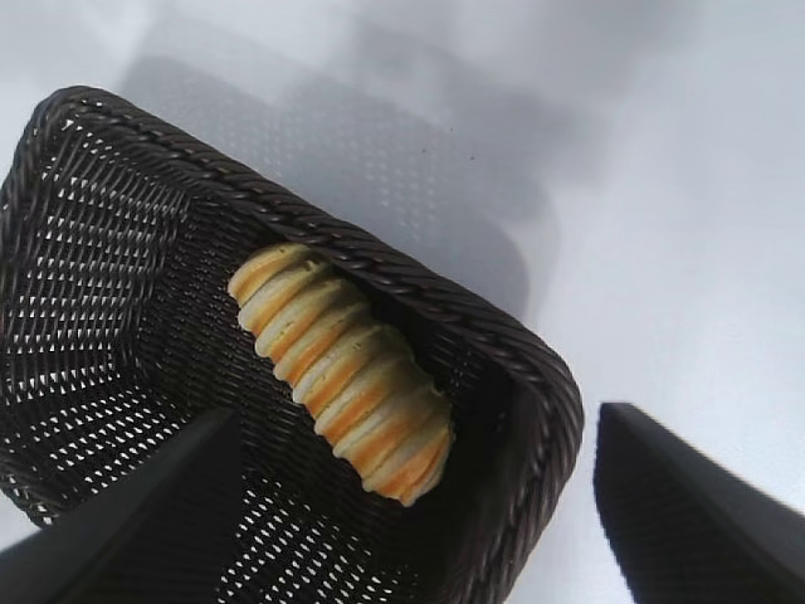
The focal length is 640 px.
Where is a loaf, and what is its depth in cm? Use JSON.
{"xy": [347, 365], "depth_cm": 29.1}
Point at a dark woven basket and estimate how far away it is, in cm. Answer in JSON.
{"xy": [130, 220], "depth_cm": 35.3}
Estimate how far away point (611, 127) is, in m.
0.310
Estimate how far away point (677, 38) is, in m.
0.305
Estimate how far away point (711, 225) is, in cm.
29.4
